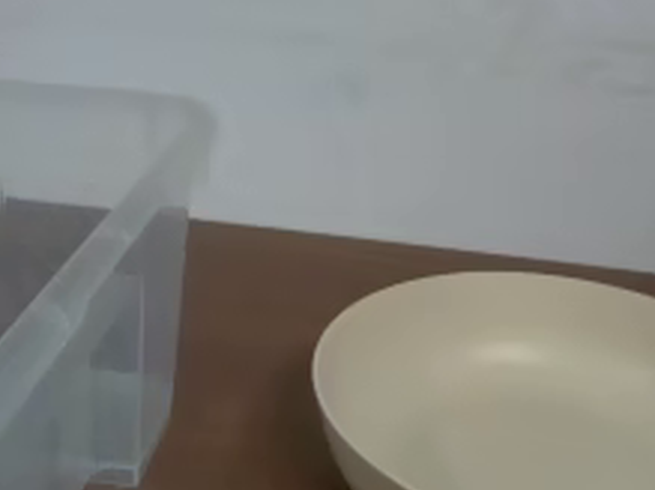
3D dist the point at <306, 201> to the point at <402, 348> = 206 mm
the point at <393, 7> depth estimate = 579 mm
the point at <429, 333> camera depth = 459 mm
the point at <46, 374> compared to the point at <644, 28>, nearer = the point at <46, 374>
the point at <351, 103> depth (from camera) = 604 mm
